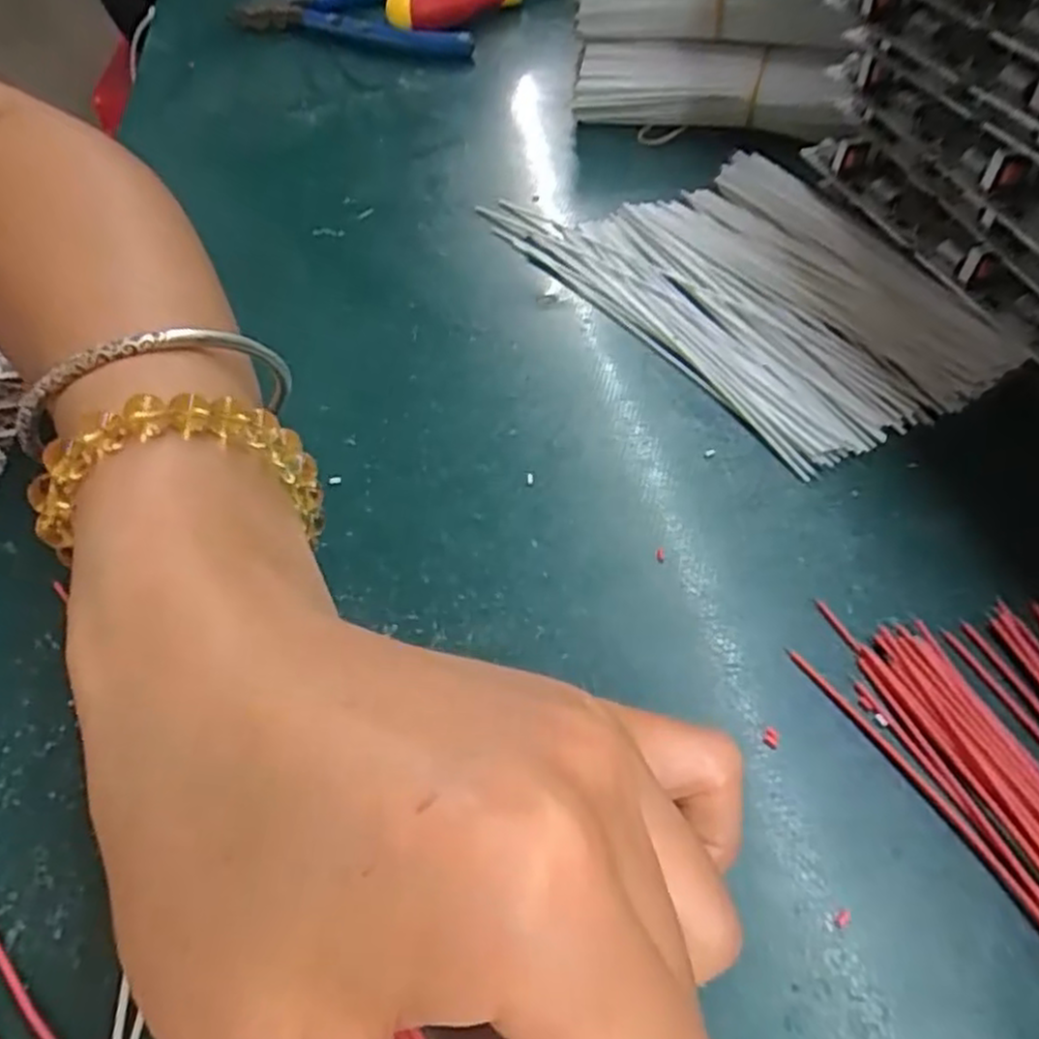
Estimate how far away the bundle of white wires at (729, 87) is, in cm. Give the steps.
Endpoints: (575, 76), (848, 99)
True span ≈ 11.4 cm
Apparent span = sqrt((848 - 575)^2 + (99 - 76)^2) = 274 px
Focal length ≈ 750 px
Depth = focal length * true span / apparent span = 750 * 11.4 / 274 = 31.2 cm
